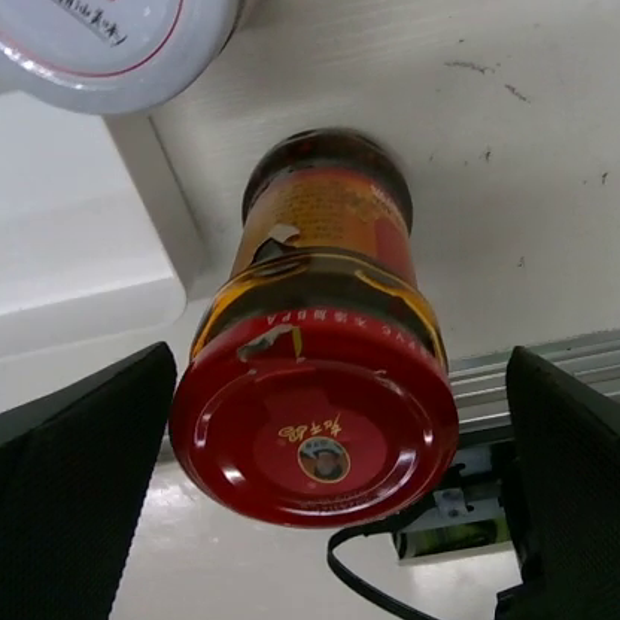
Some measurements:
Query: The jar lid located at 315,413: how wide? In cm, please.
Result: 6.0 cm
